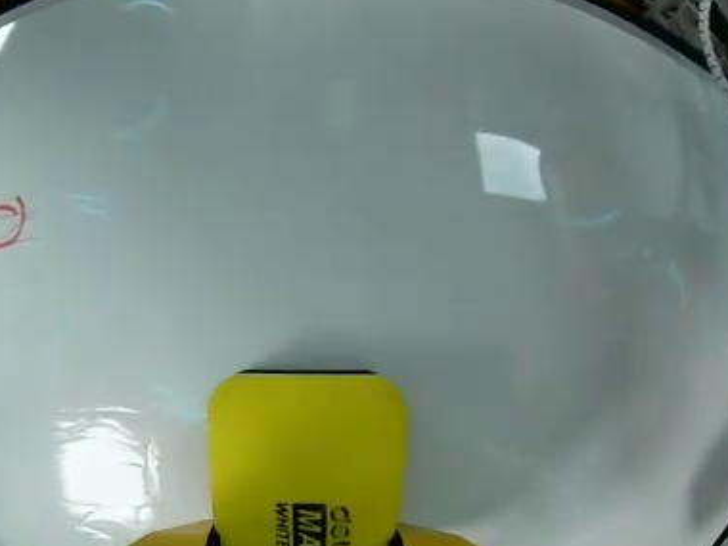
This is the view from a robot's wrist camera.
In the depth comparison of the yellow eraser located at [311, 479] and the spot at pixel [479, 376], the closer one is the yellow eraser located at [311, 479].
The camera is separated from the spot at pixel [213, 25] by 5.6 inches.
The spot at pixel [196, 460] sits 4.2 inches from the camera.
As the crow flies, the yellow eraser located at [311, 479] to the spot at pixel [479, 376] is 2.7 inches.
